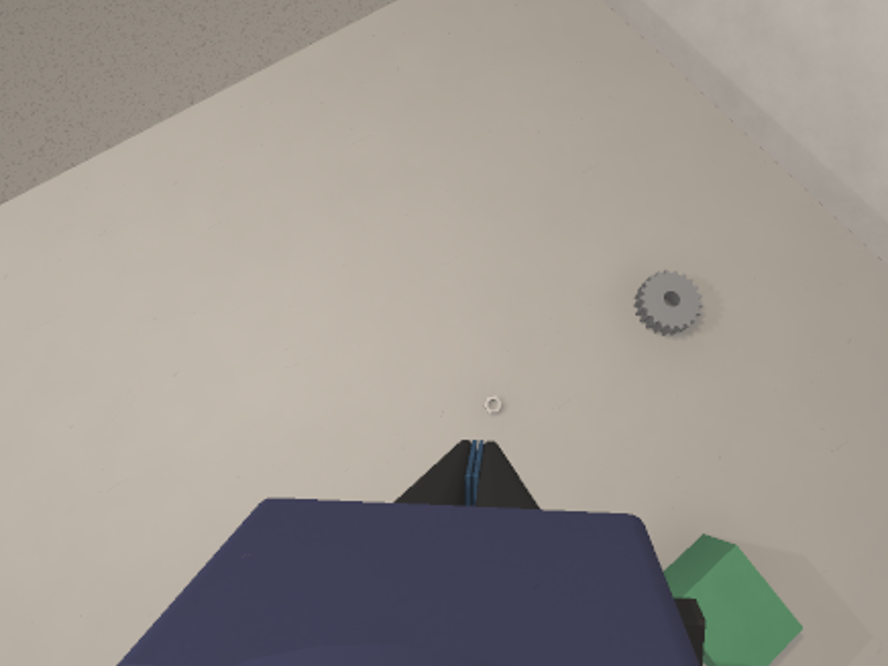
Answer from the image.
**Question:** Which way to the cube from the tool tip, left or right?
Options: right | left
**Answer:** right

**Question:** For the fingers to point straight at the surface at (x=108, y=540), how much horizontal and vertical travel is needed?
Options: right by 30.1 centimetres / down by 18.1 centimetres | left by 30.1 centimetres / down by 18.1 centimetres | left by 30.1 centimetres / up by 18.1 centimetres | right by 30.1 centimetres / up by 18.1 centimetres
**Answer:** left by 30.1 centimetres / down by 18.1 centimetres

**Question:** need to line up on the surface at (x=878, y=650), how much each way
Options: right by 27.4 centimetres / down by 24.9 centimetres | left by 27.4 centimetres / down by 24.9 centimetres | left by 27.4 centimetres / up by 24.9 centimetres | right by 27.4 centimetres / up by 24.9 centimetres
**Answer:** right by 27.4 centimetres / down by 24.9 centimetres

**Question:** Please say distance from gripper finger tip until the gear.
Options: 110.2 centimetres | 61.7 centimetres | 19.3 centimetres | 34.5 centimetres
**Answer:** 34.5 centimetres

**Question:** distance from camera to the cube?
Options: 9.8 centimetres | 33.5 centimetres | 22.2 centimetres | 14.8 centimetres
**Answer:** 33.5 centimetres

